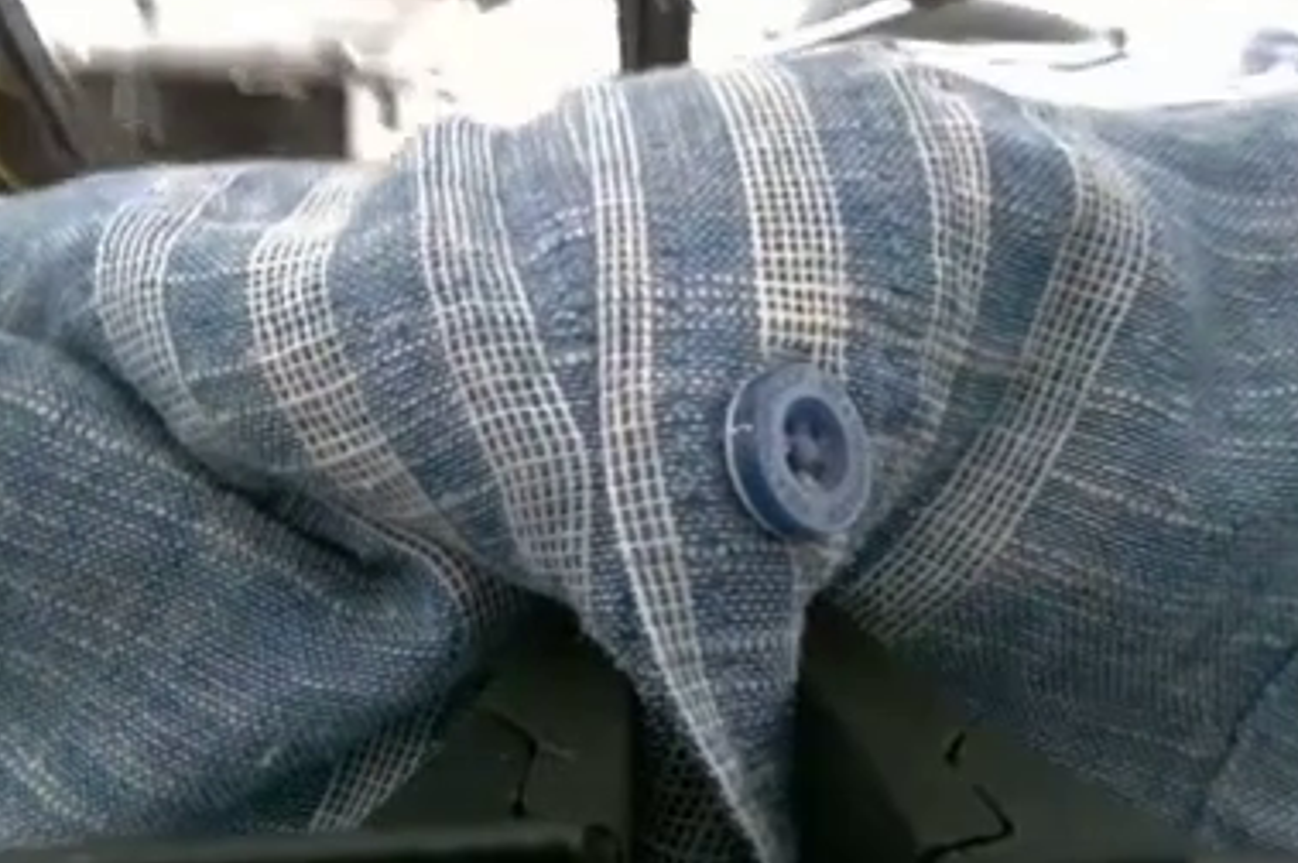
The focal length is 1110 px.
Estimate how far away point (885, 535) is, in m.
0.094
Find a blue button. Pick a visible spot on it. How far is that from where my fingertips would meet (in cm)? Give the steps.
Where the fingertips would meet: at (694, 616), depth ≈ 11.0 cm
Blue button: at (799, 443), depth ≈ 8.2 cm
Ahead = object depth − fingertip depth = 8.2 − 11.0 = -2.8 cm
Right of the fingertips ≈ 0.5 cm
Down from the fingertips ≈ -1.8 cm
Straight-line distance = √(ahead² + right² + down²) = √((-2.8)² + 0.5² + (-1.8)²) = 3.4 cm
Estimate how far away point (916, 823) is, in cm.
6.0
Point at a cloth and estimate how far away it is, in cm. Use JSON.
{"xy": [1248, 354], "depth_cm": 10.6}
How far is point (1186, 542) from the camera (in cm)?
10.1
